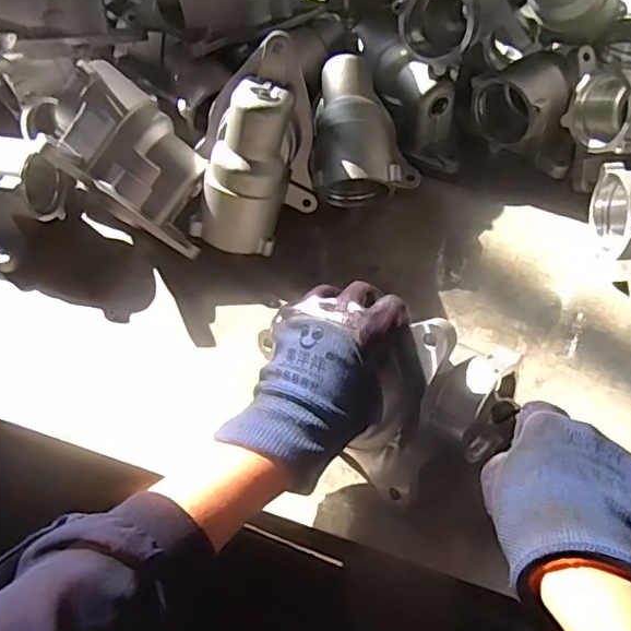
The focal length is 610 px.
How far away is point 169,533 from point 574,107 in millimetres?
522

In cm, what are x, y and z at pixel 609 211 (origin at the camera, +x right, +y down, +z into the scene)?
(25.7, -9.1, 53.4)

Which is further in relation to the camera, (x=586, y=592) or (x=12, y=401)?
(x=12, y=401)

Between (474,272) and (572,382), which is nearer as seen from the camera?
(572,382)

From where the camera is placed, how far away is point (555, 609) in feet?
0.965

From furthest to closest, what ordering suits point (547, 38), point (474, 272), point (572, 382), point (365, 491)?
point (547, 38) → point (474, 272) → point (572, 382) → point (365, 491)

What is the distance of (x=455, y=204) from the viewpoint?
2.040 feet

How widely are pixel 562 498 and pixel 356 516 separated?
0.536 feet

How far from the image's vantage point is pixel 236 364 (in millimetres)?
512

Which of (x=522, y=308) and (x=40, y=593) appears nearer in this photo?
(x=40, y=593)

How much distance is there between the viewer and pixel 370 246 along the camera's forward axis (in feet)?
1.955

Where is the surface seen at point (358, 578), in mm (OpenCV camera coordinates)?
(44, 265, 613)

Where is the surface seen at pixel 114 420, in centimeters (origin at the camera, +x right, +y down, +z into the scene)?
(-16.2, 8.5, 48.7)

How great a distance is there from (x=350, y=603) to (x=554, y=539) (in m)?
0.363

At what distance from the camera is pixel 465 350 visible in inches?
16.74

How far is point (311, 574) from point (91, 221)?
0.423 m

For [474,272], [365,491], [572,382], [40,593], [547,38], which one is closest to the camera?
[40,593]

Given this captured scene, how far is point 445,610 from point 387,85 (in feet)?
1.775

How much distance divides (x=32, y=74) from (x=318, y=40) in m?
0.316

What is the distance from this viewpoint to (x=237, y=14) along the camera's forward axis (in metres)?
0.621

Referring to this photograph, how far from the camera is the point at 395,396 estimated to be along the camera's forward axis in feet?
1.338

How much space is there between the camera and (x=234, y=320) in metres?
0.543

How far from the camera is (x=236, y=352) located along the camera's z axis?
523 mm
